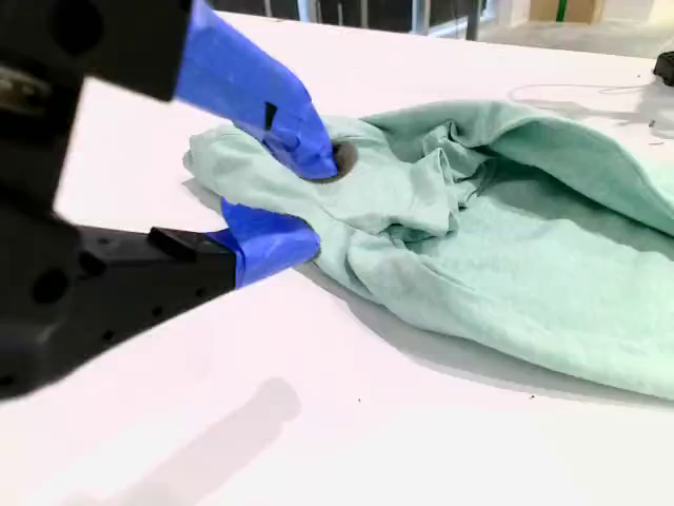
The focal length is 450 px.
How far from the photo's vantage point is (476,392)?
0.134 meters

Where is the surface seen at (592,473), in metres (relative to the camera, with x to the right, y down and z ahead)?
(0.057, 0.062, 0.114)

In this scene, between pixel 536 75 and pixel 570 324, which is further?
pixel 536 75

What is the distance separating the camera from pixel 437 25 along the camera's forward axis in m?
2.159

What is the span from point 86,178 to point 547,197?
248 millimetres

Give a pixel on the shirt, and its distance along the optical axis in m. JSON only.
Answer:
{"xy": [506, 242], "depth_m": 0.187}

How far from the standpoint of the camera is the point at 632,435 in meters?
0.122

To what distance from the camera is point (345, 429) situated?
126mm

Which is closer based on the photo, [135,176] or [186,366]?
[186,366]

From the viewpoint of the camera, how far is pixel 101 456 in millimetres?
123

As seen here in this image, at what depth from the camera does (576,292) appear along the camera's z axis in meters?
0.162

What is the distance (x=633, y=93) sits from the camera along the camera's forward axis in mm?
349

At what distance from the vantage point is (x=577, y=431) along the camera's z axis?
123 mm

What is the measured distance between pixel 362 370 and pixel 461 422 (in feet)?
0.108

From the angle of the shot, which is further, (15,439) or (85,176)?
(85,176)

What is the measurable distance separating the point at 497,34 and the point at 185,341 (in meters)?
2.781

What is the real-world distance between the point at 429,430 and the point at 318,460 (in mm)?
31

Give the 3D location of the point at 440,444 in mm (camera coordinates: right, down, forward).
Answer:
(21, 58, 121)
